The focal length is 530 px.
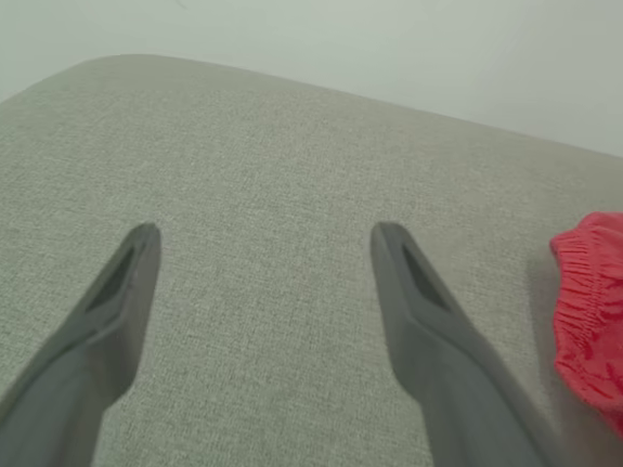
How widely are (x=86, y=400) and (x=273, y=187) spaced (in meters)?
0.258

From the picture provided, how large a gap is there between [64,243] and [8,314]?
0.169ft

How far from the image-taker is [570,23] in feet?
1.963

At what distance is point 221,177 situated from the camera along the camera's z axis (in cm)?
32.6

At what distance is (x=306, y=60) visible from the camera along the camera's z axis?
0.664 meters

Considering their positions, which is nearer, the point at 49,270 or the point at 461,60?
the point at 49,270

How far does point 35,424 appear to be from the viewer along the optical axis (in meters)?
0.063

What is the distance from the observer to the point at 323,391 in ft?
0.723

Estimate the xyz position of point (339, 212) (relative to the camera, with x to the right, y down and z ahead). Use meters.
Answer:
(0.017, -0.012, 0.313)

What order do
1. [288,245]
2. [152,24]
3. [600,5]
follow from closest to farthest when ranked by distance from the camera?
[288,245]
[600,5]
[152,24]

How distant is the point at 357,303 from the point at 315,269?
2.9cm

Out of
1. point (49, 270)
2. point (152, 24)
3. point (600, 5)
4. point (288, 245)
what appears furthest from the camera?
point (152, 24)

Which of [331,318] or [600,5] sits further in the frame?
[600,5]

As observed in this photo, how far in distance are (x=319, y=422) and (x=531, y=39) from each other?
0.559 meters

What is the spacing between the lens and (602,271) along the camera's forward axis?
0.845 feet

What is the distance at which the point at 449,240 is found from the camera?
0.307m

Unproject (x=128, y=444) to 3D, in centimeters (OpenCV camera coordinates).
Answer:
(-6.8, 7.9, 18.8)

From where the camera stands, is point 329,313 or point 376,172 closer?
point 329,313

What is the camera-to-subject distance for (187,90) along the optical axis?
0.436m

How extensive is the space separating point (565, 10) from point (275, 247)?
50.2 centimetres

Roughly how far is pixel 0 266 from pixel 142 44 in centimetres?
52.6

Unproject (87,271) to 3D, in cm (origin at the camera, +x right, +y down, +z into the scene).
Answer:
(-10.9, 1.9, 24.6)

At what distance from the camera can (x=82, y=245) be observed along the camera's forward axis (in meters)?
0.260
